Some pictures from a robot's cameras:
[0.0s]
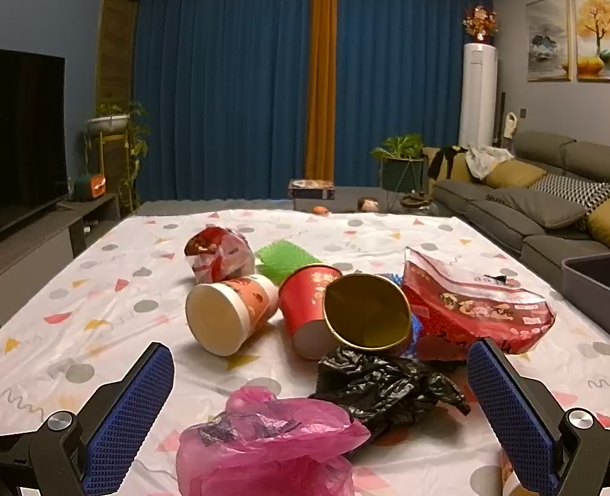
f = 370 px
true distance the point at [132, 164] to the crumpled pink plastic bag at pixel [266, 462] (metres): 2.5
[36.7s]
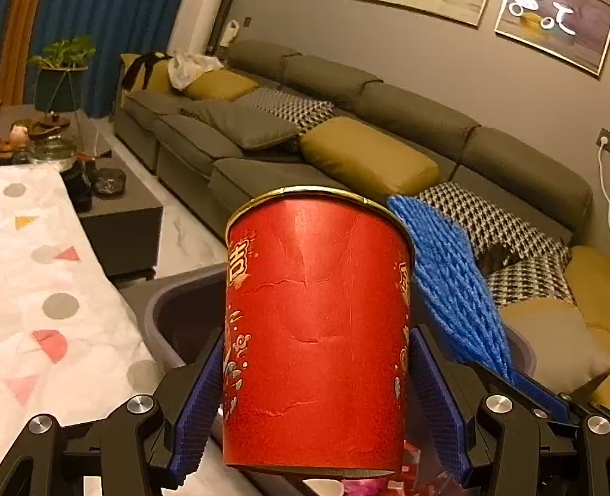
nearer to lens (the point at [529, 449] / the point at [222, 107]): point at [529, 449]
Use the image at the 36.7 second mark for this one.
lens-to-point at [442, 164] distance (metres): 1.6
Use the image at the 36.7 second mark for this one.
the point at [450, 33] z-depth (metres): 1.6
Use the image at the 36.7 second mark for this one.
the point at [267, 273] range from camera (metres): 0.1
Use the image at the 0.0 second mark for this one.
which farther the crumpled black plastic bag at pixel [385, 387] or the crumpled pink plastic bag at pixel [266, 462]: crumpled black plastic bag
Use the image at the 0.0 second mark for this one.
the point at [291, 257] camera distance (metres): 0.5
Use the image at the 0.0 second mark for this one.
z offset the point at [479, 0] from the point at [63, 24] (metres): 1.3
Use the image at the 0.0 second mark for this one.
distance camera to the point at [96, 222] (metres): 2.0
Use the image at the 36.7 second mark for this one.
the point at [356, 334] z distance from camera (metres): 0.1
